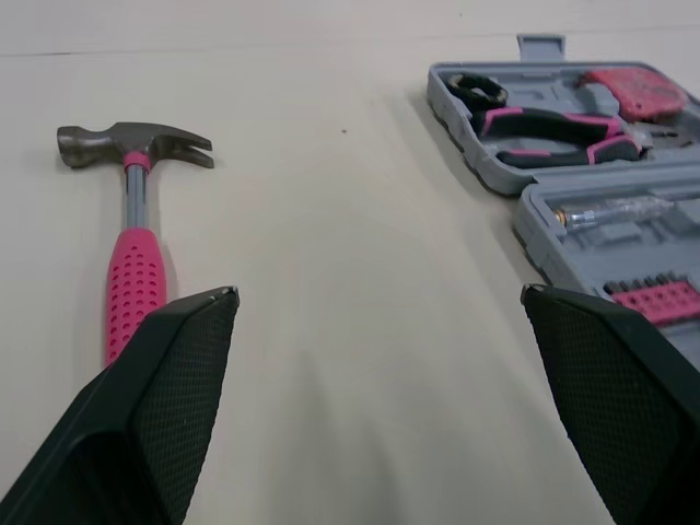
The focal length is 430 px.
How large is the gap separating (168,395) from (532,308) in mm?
79

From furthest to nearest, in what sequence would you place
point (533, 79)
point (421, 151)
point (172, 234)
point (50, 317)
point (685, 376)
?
point (533, 79), point (421, 151), point (172, 234), point (50, 317), point (685, 376)

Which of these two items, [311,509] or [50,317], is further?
[50,317]

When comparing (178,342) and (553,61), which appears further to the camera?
(553,61)

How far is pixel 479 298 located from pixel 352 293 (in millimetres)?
55

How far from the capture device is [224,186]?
219mm

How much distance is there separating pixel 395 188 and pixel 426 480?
0.141 metres

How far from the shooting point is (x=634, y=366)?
6.4 cm

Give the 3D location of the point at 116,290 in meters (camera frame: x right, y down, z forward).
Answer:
(-0.087, 0.010, 0.156)

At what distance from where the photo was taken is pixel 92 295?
168 millimetres

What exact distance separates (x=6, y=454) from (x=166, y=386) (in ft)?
0.350

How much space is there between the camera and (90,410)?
0.187ft

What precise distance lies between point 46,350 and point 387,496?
129 millimetres

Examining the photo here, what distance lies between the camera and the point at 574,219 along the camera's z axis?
213 millimetres

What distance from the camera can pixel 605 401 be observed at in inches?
2.82

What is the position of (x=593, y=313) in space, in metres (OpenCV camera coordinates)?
(0.042, 0.009, 0.075)

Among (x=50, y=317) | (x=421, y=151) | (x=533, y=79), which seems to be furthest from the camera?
(x=533, y=79)

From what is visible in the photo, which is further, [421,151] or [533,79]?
[533,79]

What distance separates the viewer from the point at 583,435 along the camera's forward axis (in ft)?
0.258

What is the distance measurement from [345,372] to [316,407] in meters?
0.017

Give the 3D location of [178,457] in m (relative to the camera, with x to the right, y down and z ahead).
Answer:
(-0.028, 0.031, 0.068)

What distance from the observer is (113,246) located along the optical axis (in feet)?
0.608

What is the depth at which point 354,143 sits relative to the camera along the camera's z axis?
0.819ft
